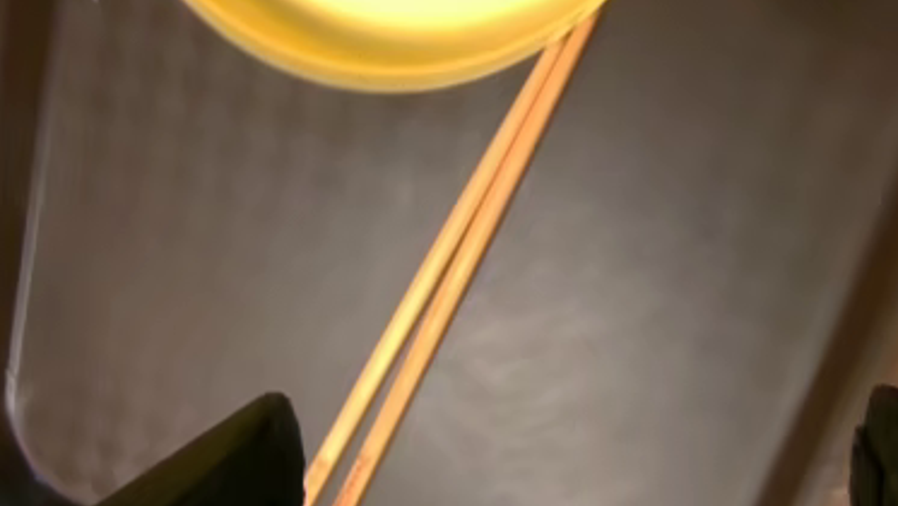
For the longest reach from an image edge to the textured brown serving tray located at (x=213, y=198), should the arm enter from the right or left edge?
right
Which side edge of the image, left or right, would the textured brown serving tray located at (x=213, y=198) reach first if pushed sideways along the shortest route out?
left
